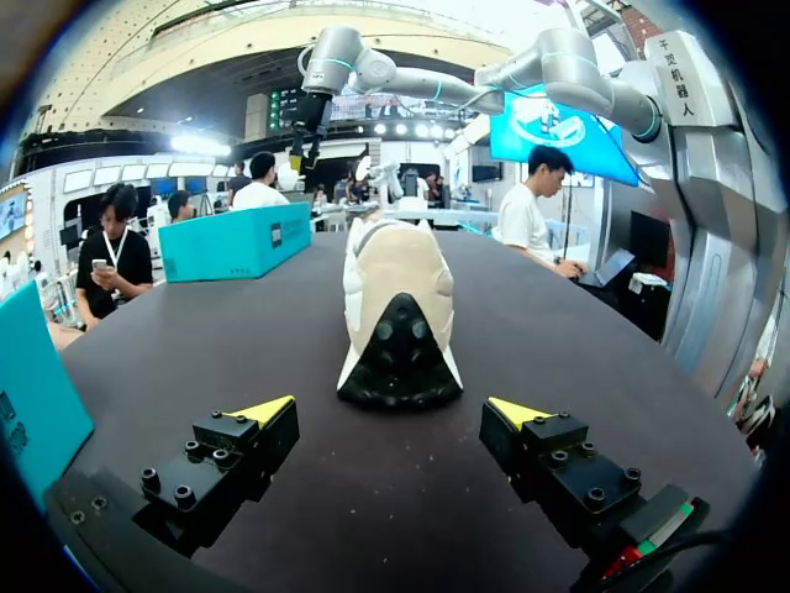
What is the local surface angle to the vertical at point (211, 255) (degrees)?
0
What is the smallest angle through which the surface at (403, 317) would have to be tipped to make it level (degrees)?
73
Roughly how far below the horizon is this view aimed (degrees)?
22
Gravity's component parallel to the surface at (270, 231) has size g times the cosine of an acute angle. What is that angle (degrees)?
1
